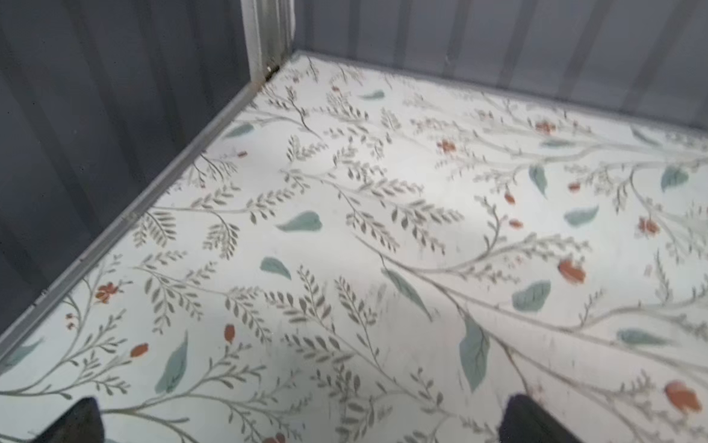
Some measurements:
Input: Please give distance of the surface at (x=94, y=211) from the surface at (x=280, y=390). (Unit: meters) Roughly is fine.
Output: 0.22
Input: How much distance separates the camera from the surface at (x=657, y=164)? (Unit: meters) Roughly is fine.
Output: 0.35
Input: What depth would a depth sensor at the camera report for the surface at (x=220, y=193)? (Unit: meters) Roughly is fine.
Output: 0.30
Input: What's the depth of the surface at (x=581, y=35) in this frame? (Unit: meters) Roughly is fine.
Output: 0.39
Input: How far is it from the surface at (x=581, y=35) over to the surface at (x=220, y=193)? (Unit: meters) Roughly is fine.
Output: 0.35
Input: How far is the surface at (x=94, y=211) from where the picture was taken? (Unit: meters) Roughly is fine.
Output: 0.31
